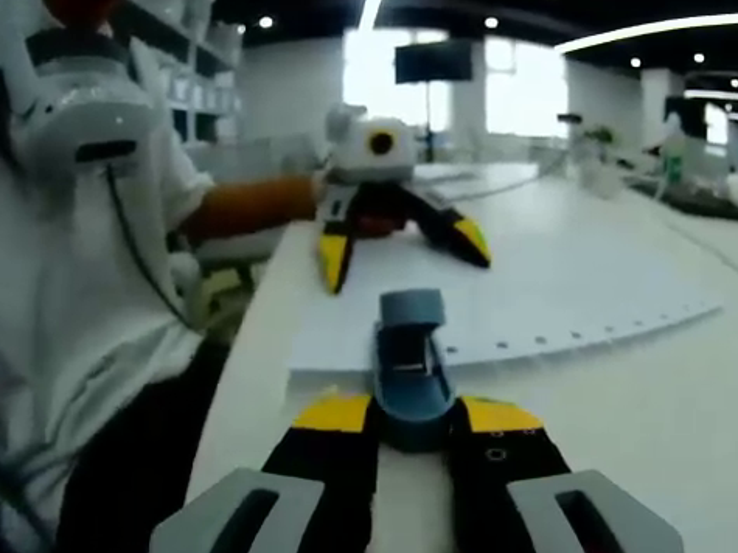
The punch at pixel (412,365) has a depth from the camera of 5.0 inches.
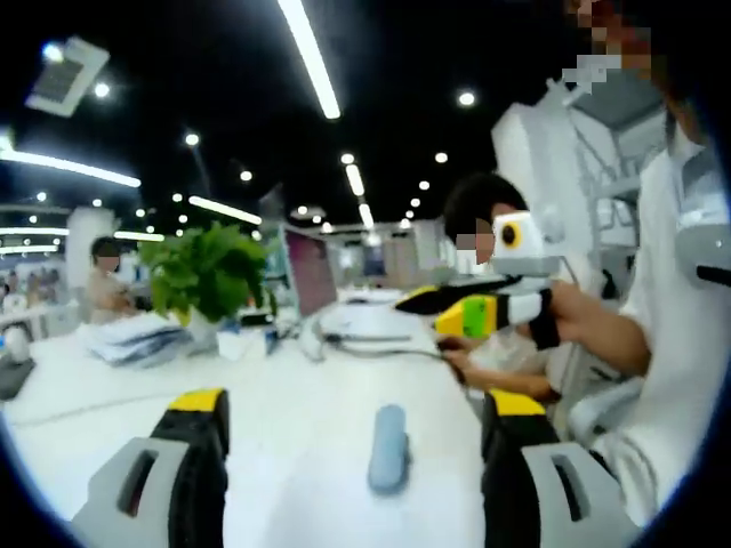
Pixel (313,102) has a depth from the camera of 92.1 inches.
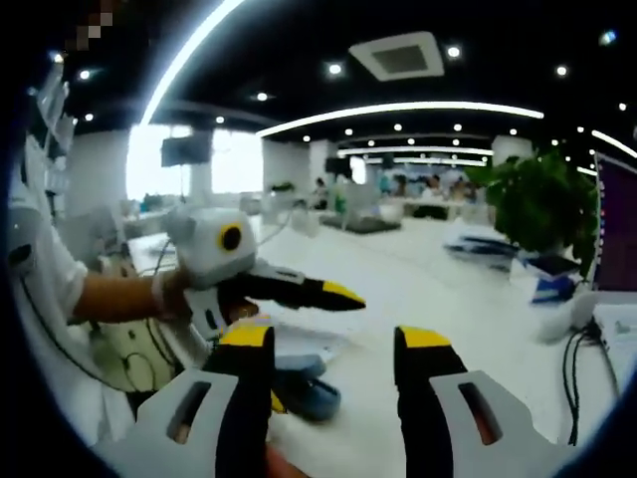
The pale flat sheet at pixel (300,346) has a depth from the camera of 8.1 inches.
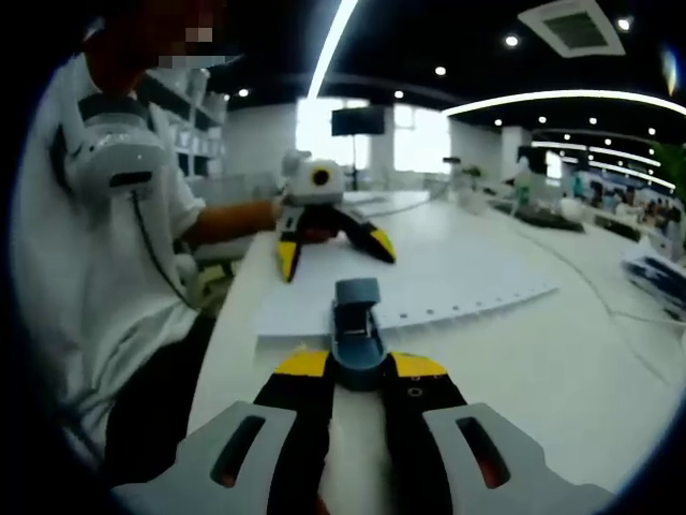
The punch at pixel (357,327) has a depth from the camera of 4.9 inches.
